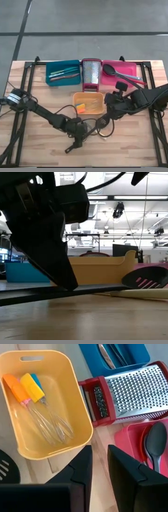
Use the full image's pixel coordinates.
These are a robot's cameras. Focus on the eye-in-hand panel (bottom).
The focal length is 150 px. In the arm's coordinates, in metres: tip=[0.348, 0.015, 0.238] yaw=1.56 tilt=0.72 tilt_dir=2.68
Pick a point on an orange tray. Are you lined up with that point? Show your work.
Orange tray: at (32, 353)
Going straight down, the gripper lands at: (51, 464)
Offset right in the picture ~ -0.063 m
Offset up in the picture ~ 0.206 m
Picture right, in the arm's axes = (cos(yaw), sin(yaw)) = (cos(1.56), sin(1.56)) = (0.011, 1.000)
Picture up, in the arm's axes = (-sin(yaw), cos(yaw)) = (-1.000, 0.011)
Move = offset right * picture right + offset up * picture up = -0.063 * (0.011, 1.000) + 0.206 * (-1.000, 0.011) = (-0.207, -0.061) m
New position = tip + move = (0.348, 0.015) + (-0.207, -0.061) = (0.141, -0.046) m
Length of the move = sqrt((-0.207)**2 + (-0.061)**2) = 0.216 m
Lined up (within 0.02 m)? 0.216 >= 0.02, so no
